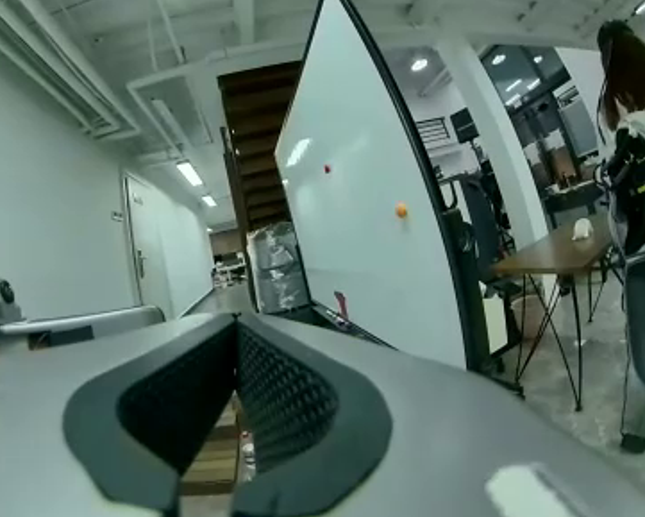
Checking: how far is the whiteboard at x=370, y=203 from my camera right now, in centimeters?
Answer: 67.2 cm.
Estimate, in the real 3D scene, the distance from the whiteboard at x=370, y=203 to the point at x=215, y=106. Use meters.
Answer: 2.306 m.
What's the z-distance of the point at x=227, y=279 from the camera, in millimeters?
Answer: 5478 mm.
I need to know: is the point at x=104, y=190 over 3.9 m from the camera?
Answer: No.
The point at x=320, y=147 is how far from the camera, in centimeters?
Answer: 84.4 cm.
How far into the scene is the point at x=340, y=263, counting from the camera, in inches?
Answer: 39.7 in.
